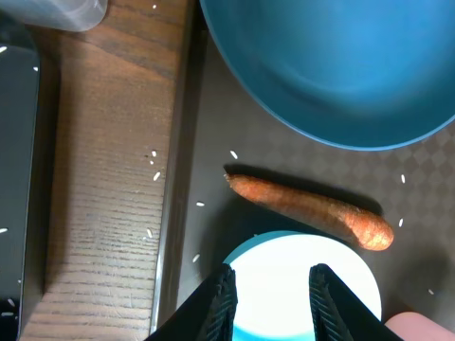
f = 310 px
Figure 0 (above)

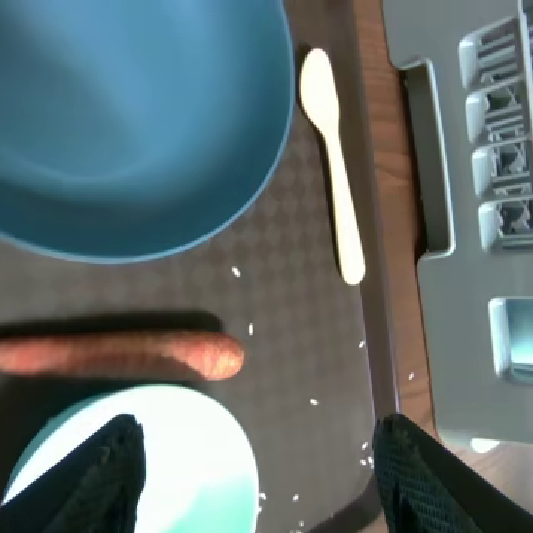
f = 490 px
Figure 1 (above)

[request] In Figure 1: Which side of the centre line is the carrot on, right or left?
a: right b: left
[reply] b: left
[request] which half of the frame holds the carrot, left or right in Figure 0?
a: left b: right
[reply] b: right
